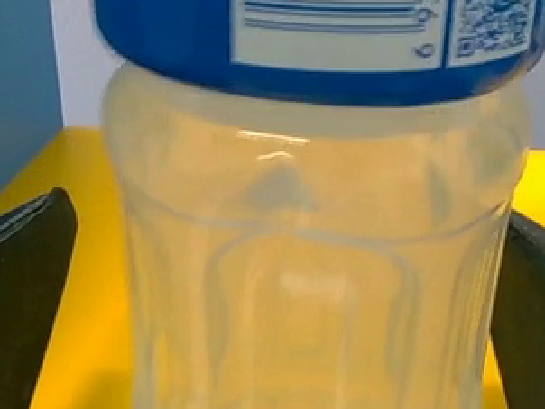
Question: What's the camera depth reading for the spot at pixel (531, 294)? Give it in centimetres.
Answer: 11.5 cm

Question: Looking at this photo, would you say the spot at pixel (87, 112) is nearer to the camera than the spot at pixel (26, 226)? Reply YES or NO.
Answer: NO

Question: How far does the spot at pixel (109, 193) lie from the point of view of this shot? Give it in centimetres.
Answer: 25.2 cm

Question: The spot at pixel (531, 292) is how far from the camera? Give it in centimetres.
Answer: 11.5 cm

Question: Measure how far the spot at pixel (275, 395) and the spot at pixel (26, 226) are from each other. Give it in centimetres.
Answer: 5.3 cm

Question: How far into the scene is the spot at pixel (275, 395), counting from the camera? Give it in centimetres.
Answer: 11.8 cm

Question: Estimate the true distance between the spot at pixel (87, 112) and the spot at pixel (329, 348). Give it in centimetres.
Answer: 30.3 cm

